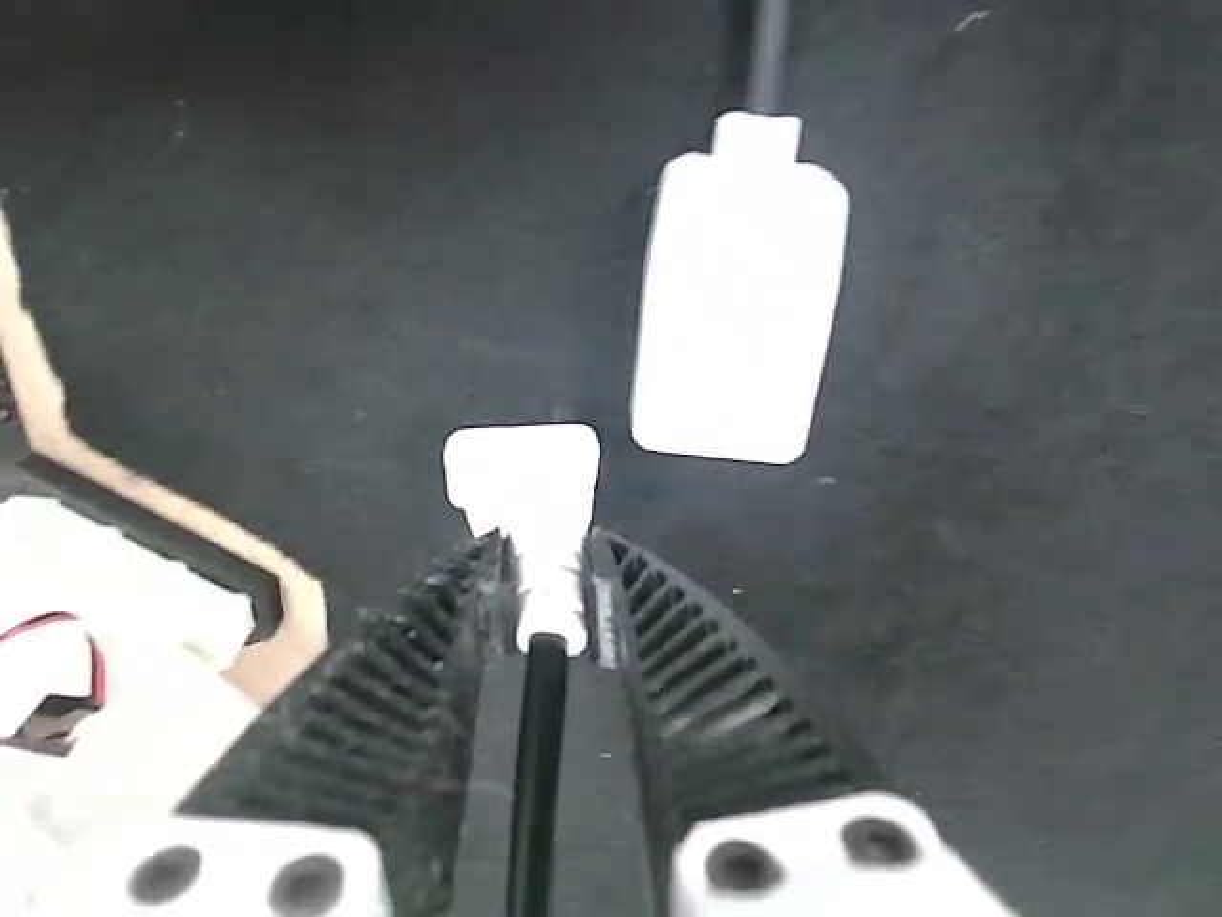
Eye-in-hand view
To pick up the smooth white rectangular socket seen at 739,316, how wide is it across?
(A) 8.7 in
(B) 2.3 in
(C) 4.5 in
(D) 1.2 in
D

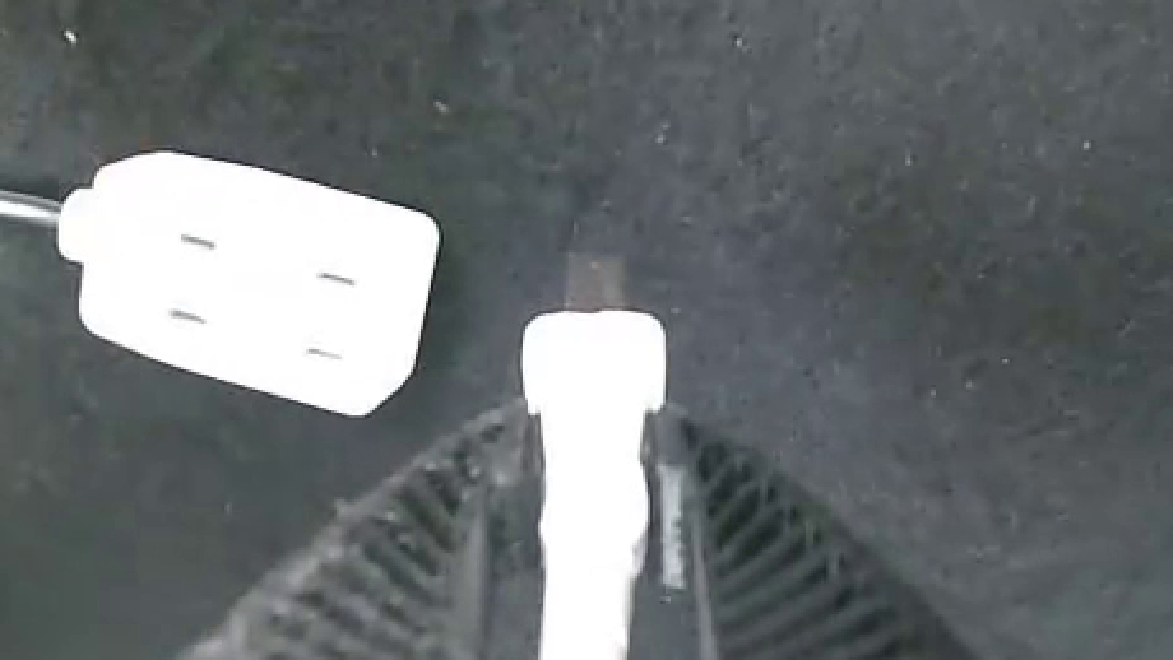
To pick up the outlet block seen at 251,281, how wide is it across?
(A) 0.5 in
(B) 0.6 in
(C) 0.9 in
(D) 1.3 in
D

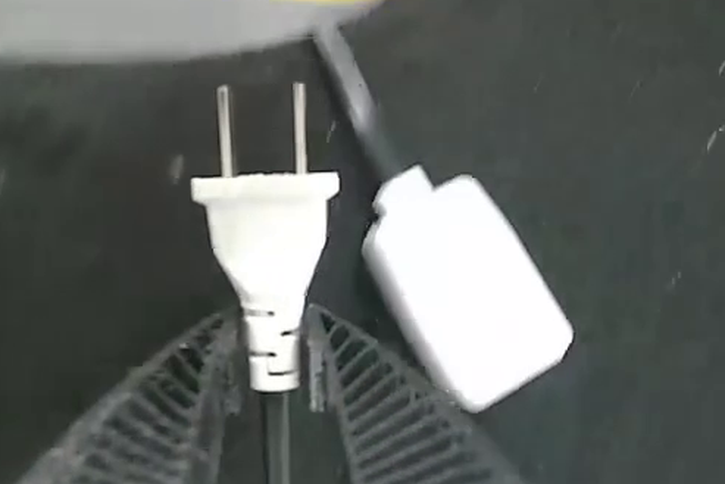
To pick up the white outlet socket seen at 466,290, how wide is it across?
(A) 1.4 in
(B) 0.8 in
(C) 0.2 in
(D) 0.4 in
A

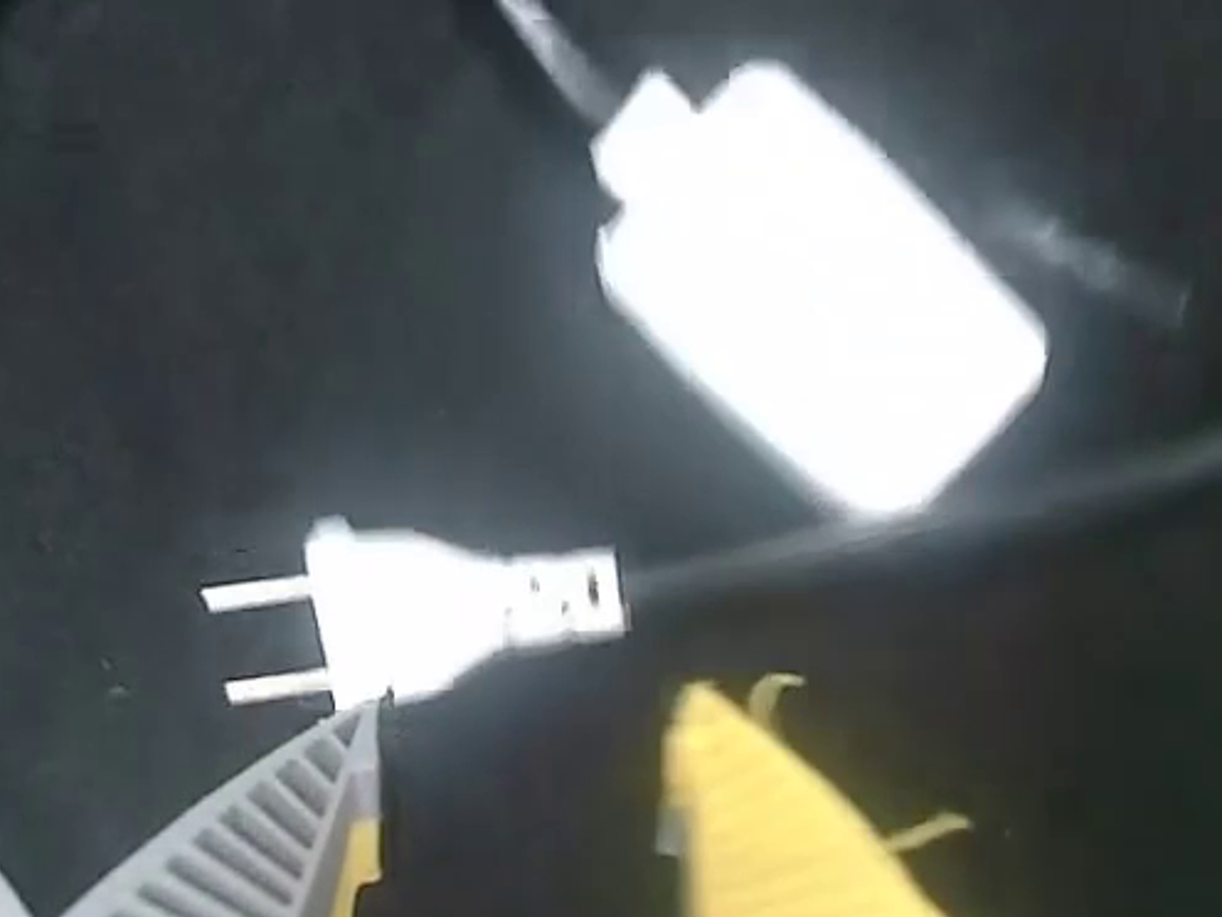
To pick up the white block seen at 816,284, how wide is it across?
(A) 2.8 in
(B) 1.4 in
B

